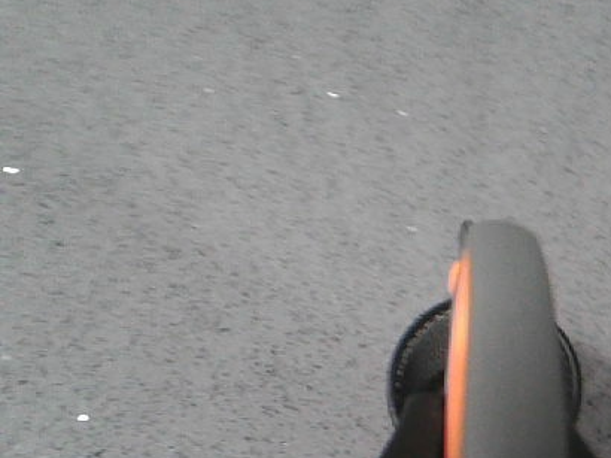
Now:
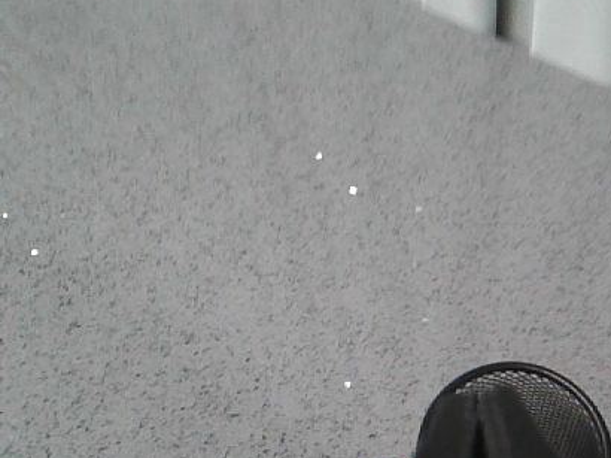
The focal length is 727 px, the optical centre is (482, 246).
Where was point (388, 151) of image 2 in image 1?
[367, 51]
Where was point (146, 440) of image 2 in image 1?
[139, 357]
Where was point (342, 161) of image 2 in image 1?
[320, 64]
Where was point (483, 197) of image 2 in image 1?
[468, 98]
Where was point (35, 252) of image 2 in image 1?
[10, 170]
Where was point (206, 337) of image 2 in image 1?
[190, 252]
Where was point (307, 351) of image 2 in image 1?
[294, 263]
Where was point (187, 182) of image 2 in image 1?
[160, 91]
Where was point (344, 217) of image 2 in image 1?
[326, 123]
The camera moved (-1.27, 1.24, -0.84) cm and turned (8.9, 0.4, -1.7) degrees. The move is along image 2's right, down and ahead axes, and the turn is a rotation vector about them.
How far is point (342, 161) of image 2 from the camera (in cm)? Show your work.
Same point in image 1: (320, 64)
Lens distortion: small
Corrected for the turn = (320, 64) rotated by (-8.9, -0.4, 1.7) degrees = (323, 176)
Shift in x = 323 - 342 = -19 px
Pixels from centre = 323 - 482 = -159 px
Depth = (focal length * move right - pixels from centre * move ahead) / shift = (727 * (-1.27) - (-159) * (-0.84)) / (-19) = (-923.29 - 133.56) / (-19) = -1056.85 / (-19) = 55.6 cm
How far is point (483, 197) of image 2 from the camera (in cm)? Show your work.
Same point in image 1: (468, 98)
Lens distortion: small
Corrected for the turn = (468, 98) rotated by (-8.9, -0.4, 1.7) degrees = (466, 212)
Shift in x = 466 - 483 = -17 px
Pixels from centre = 466 - 482 = -16 px
Depth = (focal length * move right - pixels from centre * move ahead) / shift = (727 * (-1.27) - (-16) * (-0.84)) / (-17) = (-923.29 - 13.44) / (-17) = -936.73 / (-17) = 55.1 cm
